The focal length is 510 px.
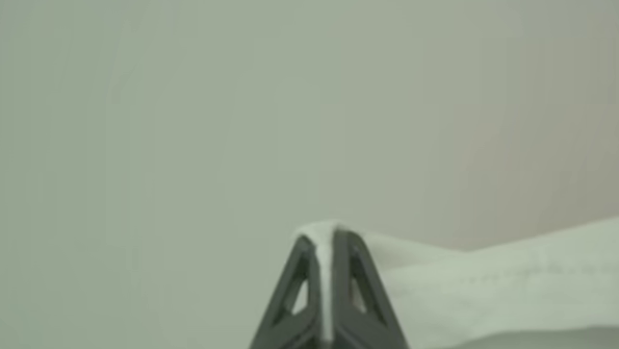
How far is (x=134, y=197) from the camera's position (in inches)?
11.54

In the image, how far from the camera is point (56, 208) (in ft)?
0.957

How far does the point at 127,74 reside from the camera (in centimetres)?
29.8

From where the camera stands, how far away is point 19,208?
0.292 metres

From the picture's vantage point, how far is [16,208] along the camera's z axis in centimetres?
29.2

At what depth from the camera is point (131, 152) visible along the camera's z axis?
29.5cm
